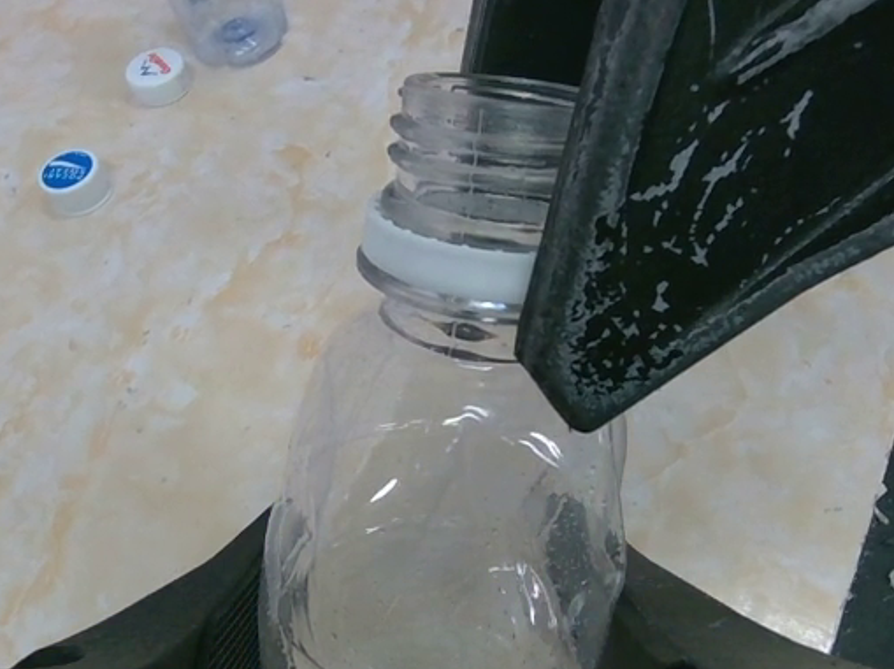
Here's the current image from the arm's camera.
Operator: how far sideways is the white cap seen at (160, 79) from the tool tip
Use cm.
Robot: left 13.7
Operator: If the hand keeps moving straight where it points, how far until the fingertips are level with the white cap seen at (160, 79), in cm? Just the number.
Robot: 29.5
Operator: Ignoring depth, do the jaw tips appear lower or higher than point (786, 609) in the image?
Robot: Higher
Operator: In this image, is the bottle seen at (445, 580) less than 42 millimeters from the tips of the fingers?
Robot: No
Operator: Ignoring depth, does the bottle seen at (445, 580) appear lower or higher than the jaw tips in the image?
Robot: Lower
